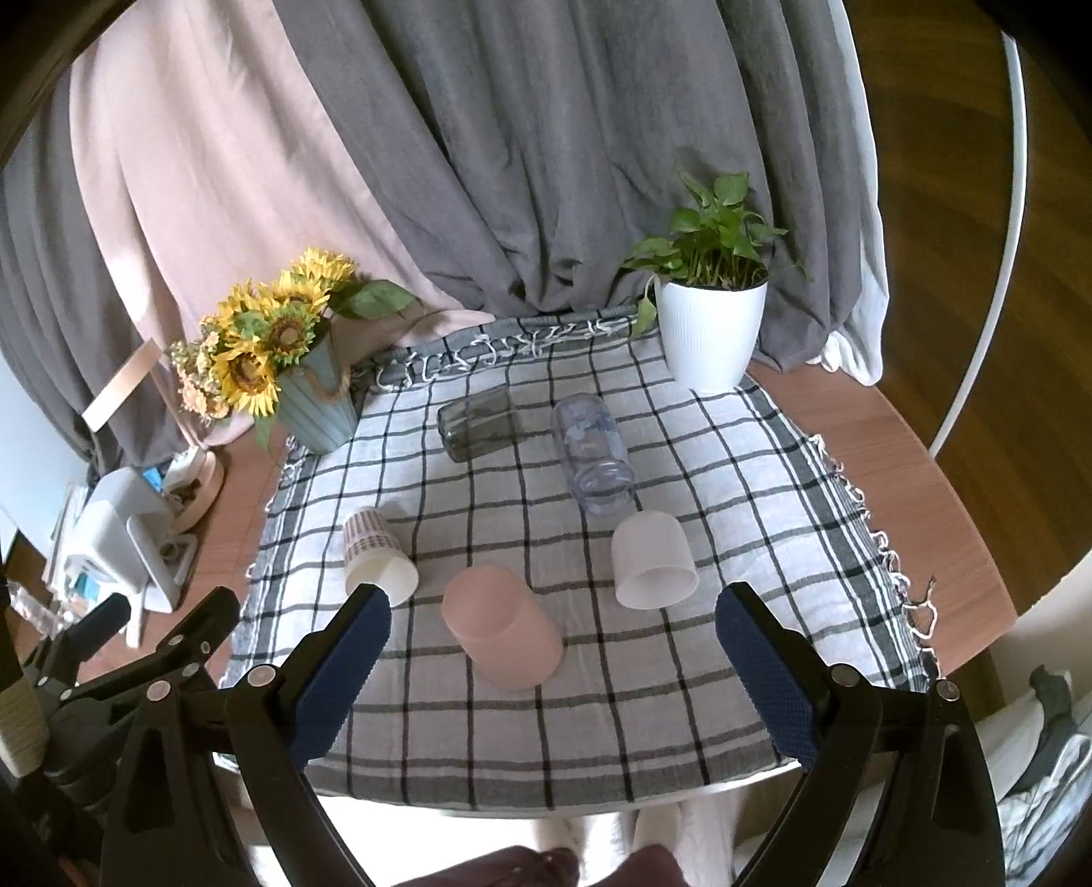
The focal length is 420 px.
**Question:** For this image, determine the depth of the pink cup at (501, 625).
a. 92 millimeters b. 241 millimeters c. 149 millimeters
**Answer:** b

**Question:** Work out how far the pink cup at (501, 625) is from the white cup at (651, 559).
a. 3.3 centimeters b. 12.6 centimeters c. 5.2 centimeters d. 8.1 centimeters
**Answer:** b

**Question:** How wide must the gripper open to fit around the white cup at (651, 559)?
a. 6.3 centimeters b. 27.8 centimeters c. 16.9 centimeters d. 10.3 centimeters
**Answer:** a

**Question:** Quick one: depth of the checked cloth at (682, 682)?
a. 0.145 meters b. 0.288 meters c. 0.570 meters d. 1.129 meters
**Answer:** b

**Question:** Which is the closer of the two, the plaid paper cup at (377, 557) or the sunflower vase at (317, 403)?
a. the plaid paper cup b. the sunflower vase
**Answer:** a

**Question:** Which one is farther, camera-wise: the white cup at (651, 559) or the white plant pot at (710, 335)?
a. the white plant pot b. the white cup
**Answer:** a

